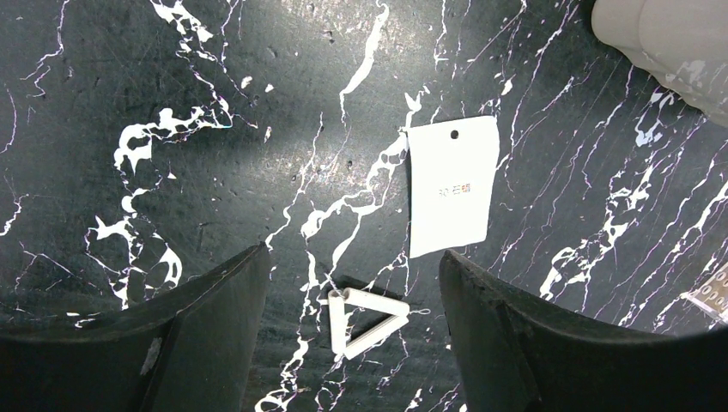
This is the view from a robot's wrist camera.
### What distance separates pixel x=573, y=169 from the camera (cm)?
Around 27.0 cm.

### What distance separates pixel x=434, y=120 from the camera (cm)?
Around 22.5 cm.

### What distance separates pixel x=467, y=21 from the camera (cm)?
Around 20.3 cm.

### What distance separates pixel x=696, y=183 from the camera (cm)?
Around 31.3 cm.

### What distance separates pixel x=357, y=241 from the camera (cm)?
Around 24.9 cm.

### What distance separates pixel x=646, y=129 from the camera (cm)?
Around 27.2 cm.

